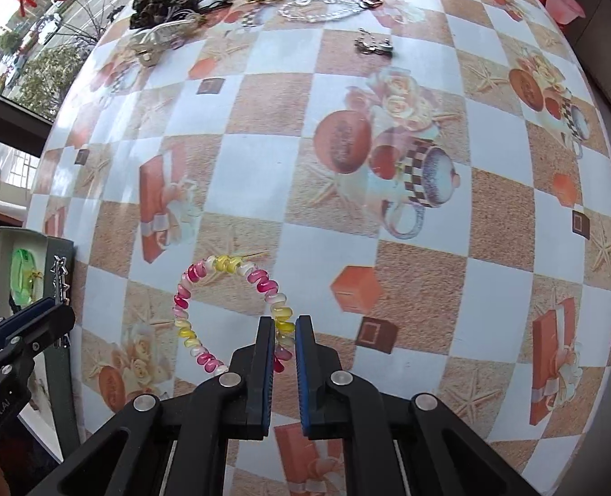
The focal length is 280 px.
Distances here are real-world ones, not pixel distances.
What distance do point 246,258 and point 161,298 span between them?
0.079m

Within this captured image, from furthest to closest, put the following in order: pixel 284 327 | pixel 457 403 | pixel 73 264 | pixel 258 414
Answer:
pixel 73 264, pixel 457 403, pixel 284 327, pixel 258 414

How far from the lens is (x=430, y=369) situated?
0.159 metres

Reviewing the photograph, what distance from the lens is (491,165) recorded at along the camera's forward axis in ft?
0.552

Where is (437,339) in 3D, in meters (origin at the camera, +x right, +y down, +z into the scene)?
(0.088, 0.059, 0.161)

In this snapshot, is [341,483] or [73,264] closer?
[341,483]

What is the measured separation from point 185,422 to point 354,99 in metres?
0.220

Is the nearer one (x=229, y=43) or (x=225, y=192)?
(x=225, y=192)

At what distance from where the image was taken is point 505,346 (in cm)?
15.1

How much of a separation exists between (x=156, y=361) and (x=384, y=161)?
23.3 cm

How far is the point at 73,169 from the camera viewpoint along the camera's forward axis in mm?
232

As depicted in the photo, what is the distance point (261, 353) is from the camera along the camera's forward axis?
0.085 meters

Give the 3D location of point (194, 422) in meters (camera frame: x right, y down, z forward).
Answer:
(-0.026, 0.042, 0.053)

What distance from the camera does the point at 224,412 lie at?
6.3cm

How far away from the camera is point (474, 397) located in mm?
149

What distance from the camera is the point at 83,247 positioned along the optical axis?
21.6 centimetres

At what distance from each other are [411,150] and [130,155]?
248mm

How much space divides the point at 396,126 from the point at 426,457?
0.199 metres

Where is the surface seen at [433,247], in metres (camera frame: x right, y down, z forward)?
(0.084, -0.001, 0.169)

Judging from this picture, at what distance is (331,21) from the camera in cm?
20.7

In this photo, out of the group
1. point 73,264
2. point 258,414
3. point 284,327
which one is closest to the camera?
point 258,414

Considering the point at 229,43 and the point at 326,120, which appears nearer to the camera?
the point at 326,120

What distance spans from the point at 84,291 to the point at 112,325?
0.177ft
